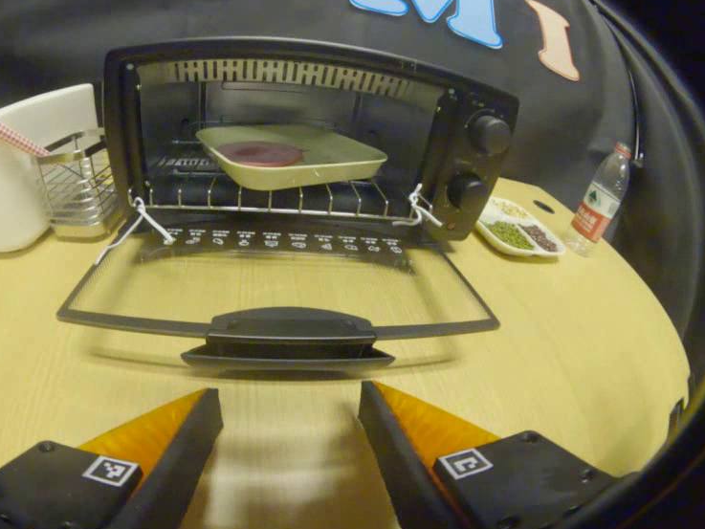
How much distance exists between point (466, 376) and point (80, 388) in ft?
0.89

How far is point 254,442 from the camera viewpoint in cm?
13.8

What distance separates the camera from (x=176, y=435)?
84 millimetres

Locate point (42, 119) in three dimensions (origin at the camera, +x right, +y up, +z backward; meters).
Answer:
(-0.308, 0.179, -0.155)

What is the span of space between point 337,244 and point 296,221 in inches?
1.76

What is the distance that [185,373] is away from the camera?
0.531 ft

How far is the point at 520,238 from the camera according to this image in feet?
1.27

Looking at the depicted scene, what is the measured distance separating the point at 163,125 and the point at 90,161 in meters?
0.09

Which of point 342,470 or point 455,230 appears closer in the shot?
point 342,470

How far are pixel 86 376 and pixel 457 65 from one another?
2.541ft

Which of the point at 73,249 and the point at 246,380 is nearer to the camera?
the point at 246,380

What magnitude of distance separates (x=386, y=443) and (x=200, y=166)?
1.079ft

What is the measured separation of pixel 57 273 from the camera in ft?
0.63

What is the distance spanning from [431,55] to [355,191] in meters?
0.46

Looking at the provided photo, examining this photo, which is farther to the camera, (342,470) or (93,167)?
(93,167)

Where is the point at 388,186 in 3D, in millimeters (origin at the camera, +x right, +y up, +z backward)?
(40, 91, -307)

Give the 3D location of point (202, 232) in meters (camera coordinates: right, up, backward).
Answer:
(-0.130, 0.032, -0.243)

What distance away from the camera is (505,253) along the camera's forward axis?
36.9cm

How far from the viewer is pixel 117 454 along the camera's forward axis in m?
0.06

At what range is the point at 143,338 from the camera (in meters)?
0.17

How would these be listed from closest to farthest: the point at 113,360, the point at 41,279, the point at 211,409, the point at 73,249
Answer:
the point at 211,409
the point at 113,360
the point at 41,279
the point at 73,249

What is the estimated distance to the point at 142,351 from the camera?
164mm

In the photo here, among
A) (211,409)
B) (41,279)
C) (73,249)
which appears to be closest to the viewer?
(211,409)
